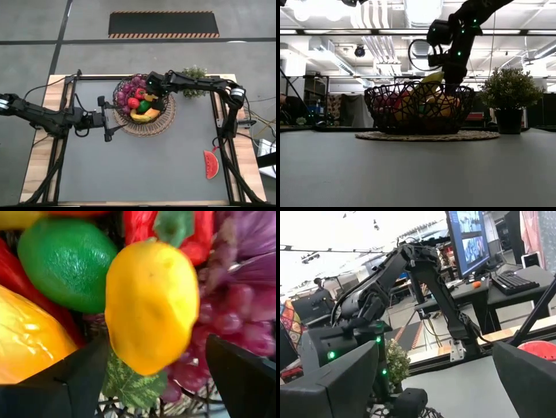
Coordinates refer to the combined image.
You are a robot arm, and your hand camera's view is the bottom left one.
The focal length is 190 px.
Would lining up on the grapes at column 231, row 314 mean heading right?
A. No
B. Yes
B
Tell me the end-effector-frame translation to the yellow lemon-like fruit at column 150, row 305.
A. 0.007 meters to the left / 0.026 meters up / 0.005 meters back
B. 0.007 meters to the left / 0.026 meters down / 0.005 meters back
A
Please tell me how far I should go up or down in the gripper's own frame to center on the grapes at column 231, row 314. Answer in metres.
0.012 meters up
What's the along-axis gap between the gripper tips and the grapes at column 231, row 314?
A. 0.017 meters
B. 0.036 meters
A
